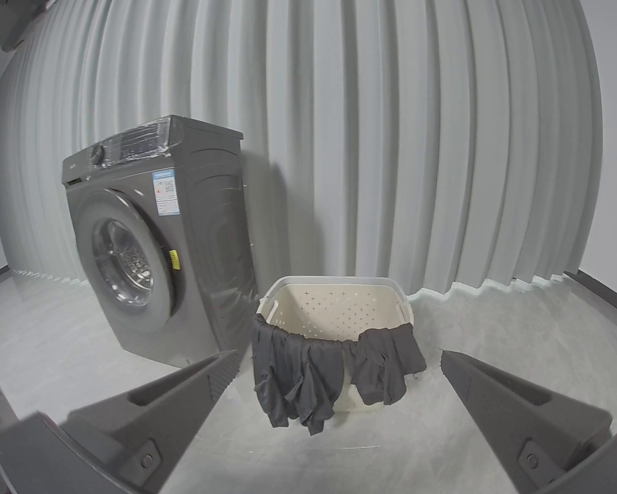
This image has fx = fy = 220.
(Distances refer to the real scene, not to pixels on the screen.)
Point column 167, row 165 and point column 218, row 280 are 36 cm apart.
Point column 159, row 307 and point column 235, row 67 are 100 cm apart.
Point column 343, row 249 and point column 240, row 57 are 100 cm apart.
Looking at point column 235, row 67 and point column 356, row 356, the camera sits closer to point column 356, row 356.
